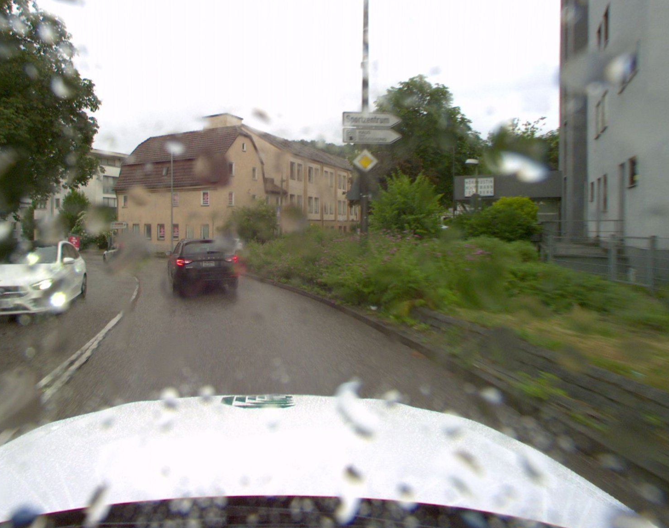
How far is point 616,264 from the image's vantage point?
443 inches

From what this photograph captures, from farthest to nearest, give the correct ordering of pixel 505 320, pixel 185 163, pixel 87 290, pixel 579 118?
pixel 185 163
pixel 579 118
pixel 87 290
pixel 505 320

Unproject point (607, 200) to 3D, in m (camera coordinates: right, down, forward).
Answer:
(9.14, -2.26, 17.23)

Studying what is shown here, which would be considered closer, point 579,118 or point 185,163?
point 579,118

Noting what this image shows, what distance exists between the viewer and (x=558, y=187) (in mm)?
26924

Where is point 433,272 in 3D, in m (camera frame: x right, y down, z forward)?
(1.45, 0.11, 7.29)

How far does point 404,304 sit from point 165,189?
37.1 m

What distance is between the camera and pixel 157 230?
4022 centimetres

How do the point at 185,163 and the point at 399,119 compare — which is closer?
the point at 399,119

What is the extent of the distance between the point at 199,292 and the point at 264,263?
5.41 metres

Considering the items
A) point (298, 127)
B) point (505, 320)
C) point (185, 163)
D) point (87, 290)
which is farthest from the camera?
point (185, 163)

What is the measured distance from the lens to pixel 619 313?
619 cm

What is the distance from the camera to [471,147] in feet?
138

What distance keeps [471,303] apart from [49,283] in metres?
7.74

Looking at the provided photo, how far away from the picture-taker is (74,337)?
6048mm

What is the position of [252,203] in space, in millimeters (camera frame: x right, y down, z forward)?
(-8346, -5872, 42531)

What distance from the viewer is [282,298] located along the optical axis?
32.3ft

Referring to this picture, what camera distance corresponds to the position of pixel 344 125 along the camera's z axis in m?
10.2

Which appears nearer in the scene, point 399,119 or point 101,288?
point 399,119

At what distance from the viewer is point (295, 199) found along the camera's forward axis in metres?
51.2

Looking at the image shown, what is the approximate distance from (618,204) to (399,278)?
1035cm

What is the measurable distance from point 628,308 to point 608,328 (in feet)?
2.82

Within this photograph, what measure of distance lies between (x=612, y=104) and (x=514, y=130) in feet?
144
